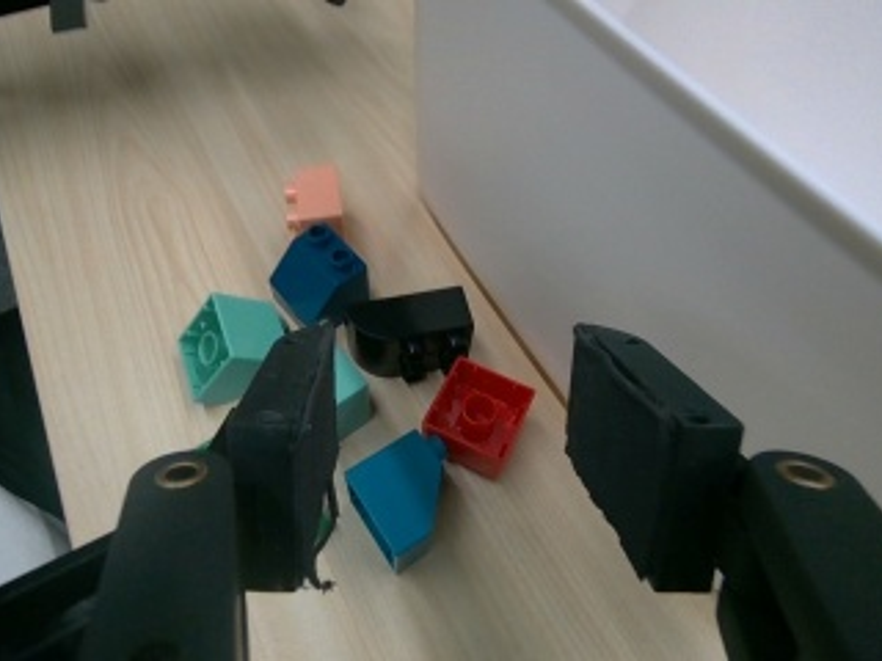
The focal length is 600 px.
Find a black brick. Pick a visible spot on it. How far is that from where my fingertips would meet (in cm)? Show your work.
Where the fingertips would meet: at (448, 364), depth: about 11.2 cm
Black brick: at (412, 329), depth: about 22.4 cm
Ahead = object depth - fingertip depth = 22.4 - 11.2 = 11.2 cm
Right of the fingertips: about -0.5 cm
Down from the fingertips: about -0.7 cm
Straight-line distance = sqrt(ahead^2 + right^2 + down^2) = sqrt(11.2^2 + (-0.5)^2 + (-0.7)^2) = 11.2 cm
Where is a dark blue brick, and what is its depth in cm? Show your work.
Pixel: (318, 274)
Edge pixels: (289, 310), (352, 248)
Size in pixels = sqrt((352 - 289)^2 + (310 - 248)^2) = 88 px
Real size: about 3.8 cm
Distance from the camera = focal length * real size / size in pixels = 600 * 3.8 / 88 = 25.9 cm
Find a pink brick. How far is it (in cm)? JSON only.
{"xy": [315, 196], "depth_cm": 26.0}
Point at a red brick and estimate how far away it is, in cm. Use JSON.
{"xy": [483, 414], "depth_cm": 22.4}
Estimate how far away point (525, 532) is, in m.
0.21
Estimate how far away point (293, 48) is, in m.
0.37
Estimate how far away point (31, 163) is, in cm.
31.3
